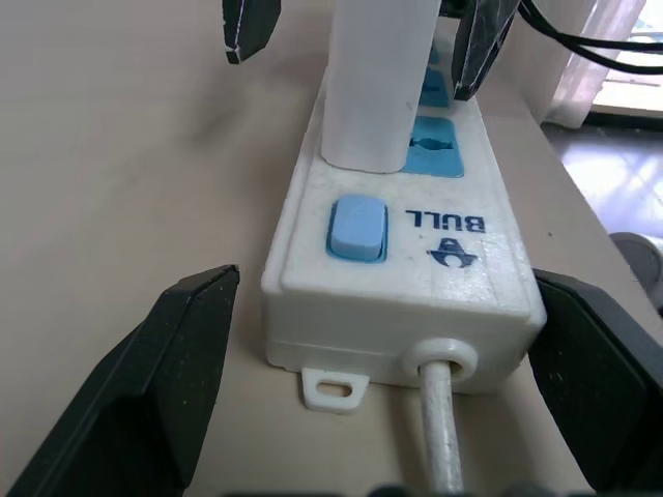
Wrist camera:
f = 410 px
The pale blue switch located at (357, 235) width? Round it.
1cm.
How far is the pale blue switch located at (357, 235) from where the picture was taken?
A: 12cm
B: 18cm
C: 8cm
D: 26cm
C
